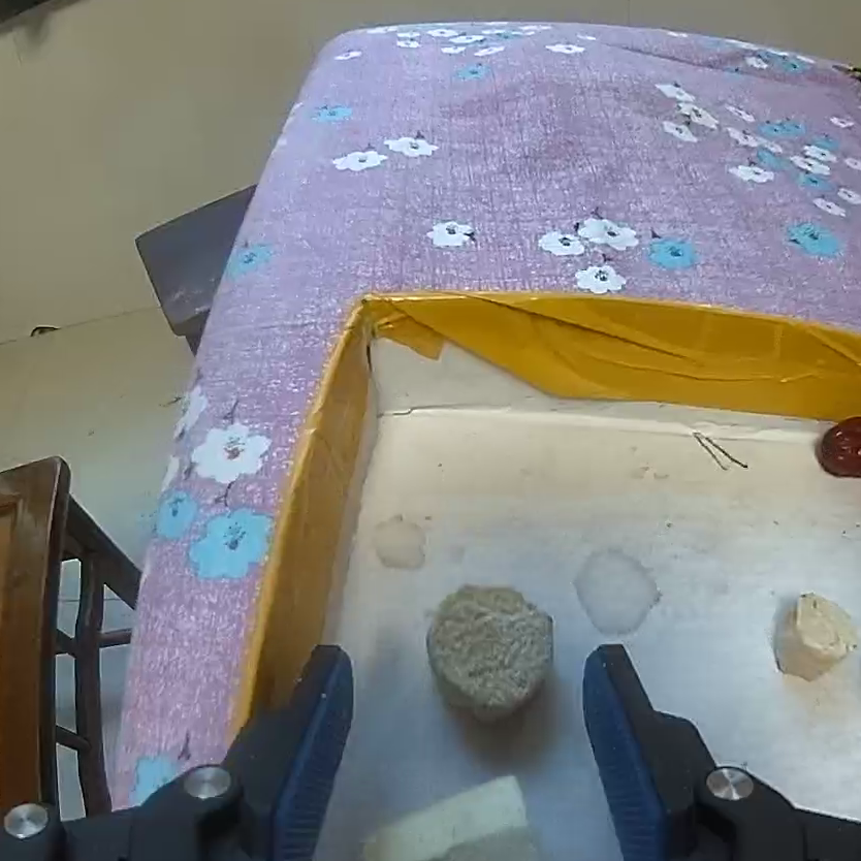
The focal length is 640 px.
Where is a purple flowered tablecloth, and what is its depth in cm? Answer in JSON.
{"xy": [579, 137], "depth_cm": 30.3}
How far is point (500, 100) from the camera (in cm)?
32.9
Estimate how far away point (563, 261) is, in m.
0.247
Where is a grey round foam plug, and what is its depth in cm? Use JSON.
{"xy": [491, 650], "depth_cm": 13.5}
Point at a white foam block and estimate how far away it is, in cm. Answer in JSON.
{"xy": [460, 860], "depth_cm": 9.9}
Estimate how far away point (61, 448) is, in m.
1.182
